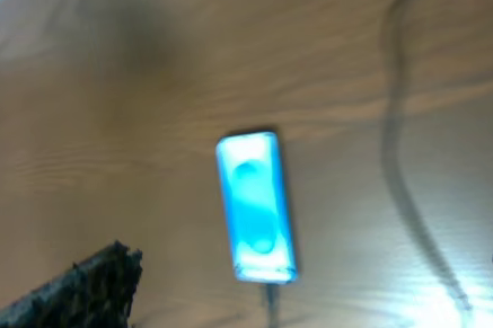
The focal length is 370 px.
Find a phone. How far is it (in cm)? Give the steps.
Position in the image: (248, 151)
Edges: (245, 133), (268, 282)
Size in pixels = √((268 - 245)² + (282 - 133)²) = 151 px
Physical size ≈ 16.1 cm
Depth = focal length · physical size / size in pixels = 370 · 16.1 / 151 = 39.5 cm
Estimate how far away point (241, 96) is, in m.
0.401
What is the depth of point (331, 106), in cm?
35.2
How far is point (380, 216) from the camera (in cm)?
33.6
